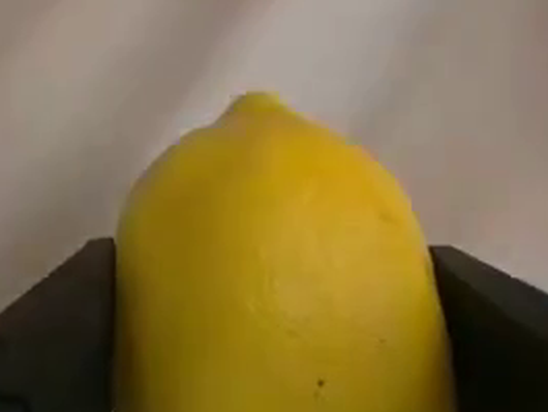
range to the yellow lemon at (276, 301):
8.1 cm
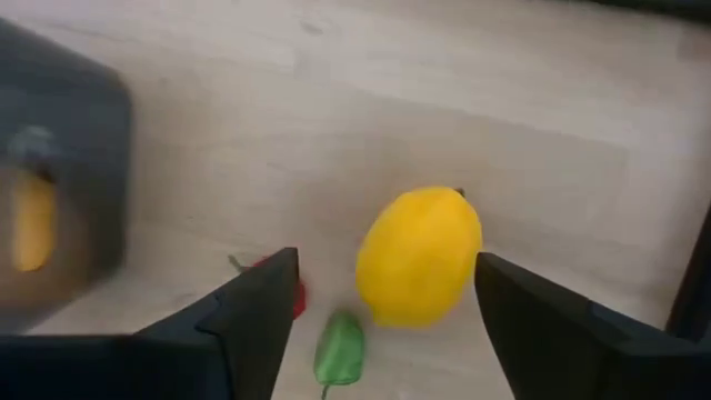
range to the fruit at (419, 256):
15.8 cm
